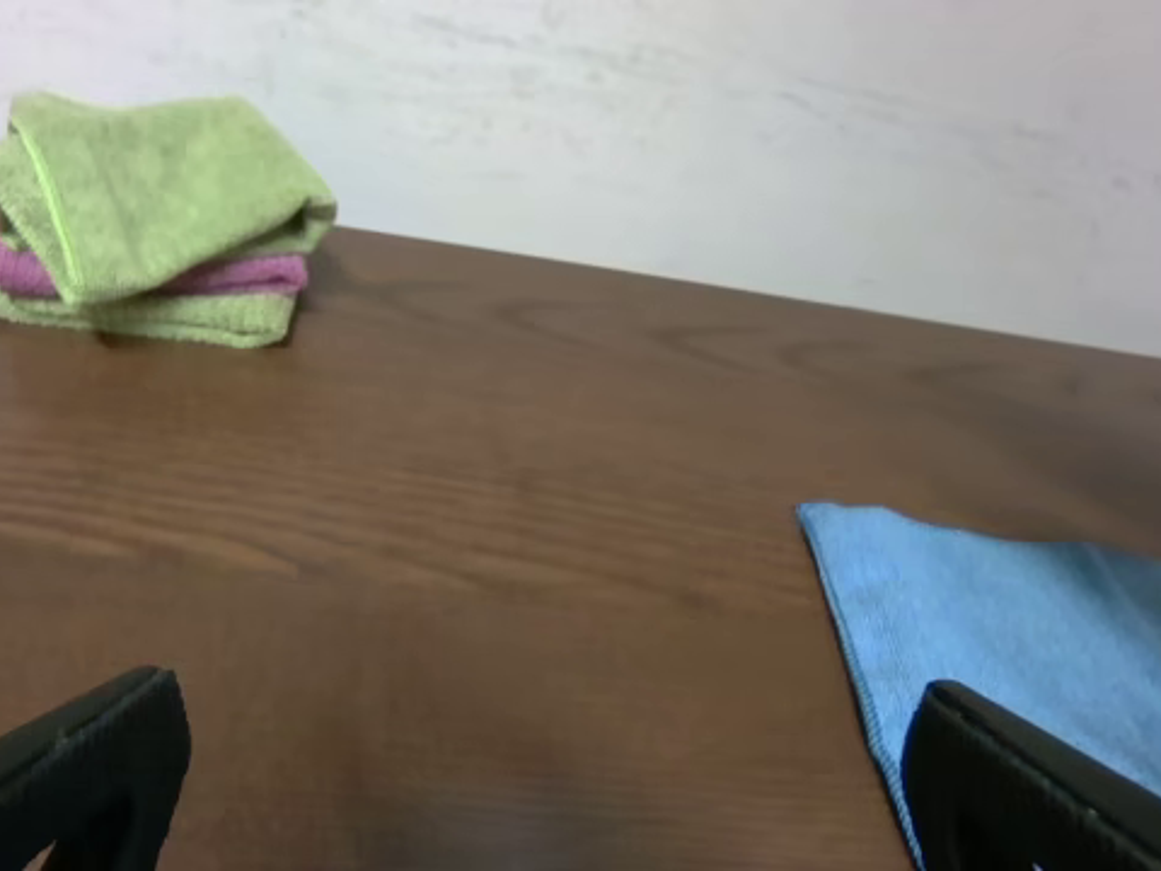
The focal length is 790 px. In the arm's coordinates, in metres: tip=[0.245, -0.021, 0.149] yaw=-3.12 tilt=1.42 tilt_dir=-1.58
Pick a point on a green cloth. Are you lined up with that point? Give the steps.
Green cloth: pixel (240, 322)
Spot straight below the gripper: below the image
Error right in the image ~ -0.141 m
Error up in the image ~ 0.330 m
Image right, in the arm's axes = (cos(yaw), sin(yaw)) = (cos(-3.12), sin(-3.12)) = (-1.000, -0.022)
Image up, in the arm's axes = (-sin(yaw), cos(yaw)) = (0.022, -1.000)
Move = error right * image right + error up * image up = -0.141 * (-1.000, -0.022) + 0.330 * (0.022, -1.000) = (0.148, -0.327) m
Target = tip + move = (0.245, -0.021) + (0.148, -0.327) = (0.393, -0.348) m
Length of the move = sqrt(0.148**2 + (-0.327)**2) = 0.359 m
Lined up (within 0.02 m)? 0.359 >= 0.02, so no
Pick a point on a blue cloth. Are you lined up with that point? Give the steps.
Blue cloth: pixel (1140, 652)
Spot straight below the gripper: below the image
Error right in the image ~ 0.326 m
Error up in the image ~ 0.190 m
Image right, in the arm's axes = (cos(yaw), sin(yaw)) = (cos(-3.12), sin(-3.12)) = (-1.000, -0.022)
Image up, in the arm's axes = (-sin(yaw), cos(yaw)) = (0.022, -1.000)
Move = error right * image right + error up * image up = 0.326 * (-1.000, -0.022) + 0.190 * (0.022, -1.000) = (-0.322, -0.197) m
Target = tip + move = (0.245, -0.021) + (-0.322, -0.197) = (-0.077, -0.218) m
Length of the move = sqrt((-0.322)**2 + (-0.197)**2) = 0.377 m
Lined up (within 0.02 m)? 0.377 >= 0.02, so no
